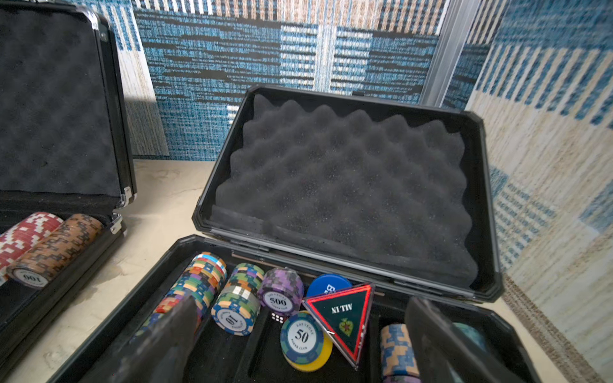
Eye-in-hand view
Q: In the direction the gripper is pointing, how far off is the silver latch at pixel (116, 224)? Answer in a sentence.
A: The fingertips would draw level with the silver latch at pixel (116, 224) after a forward move of 6.1 in.
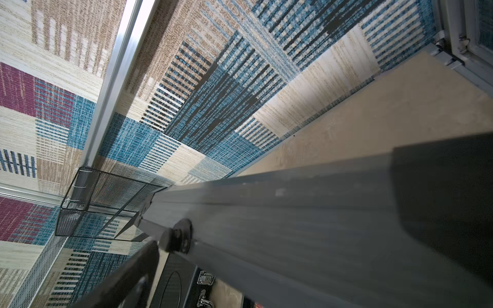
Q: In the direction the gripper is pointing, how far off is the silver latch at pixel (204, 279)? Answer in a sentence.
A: The fingertips would draw level with the silver latch at pixel (204, 279) after a forward move of 7.5 in.
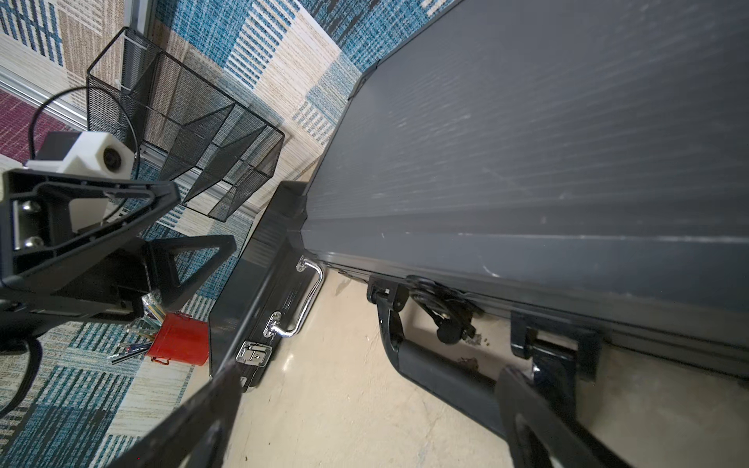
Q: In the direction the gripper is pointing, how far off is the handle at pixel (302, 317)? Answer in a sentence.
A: The fingertips would draw level with the handle at pixel (302, 317) after a forward move of 8.5 in.
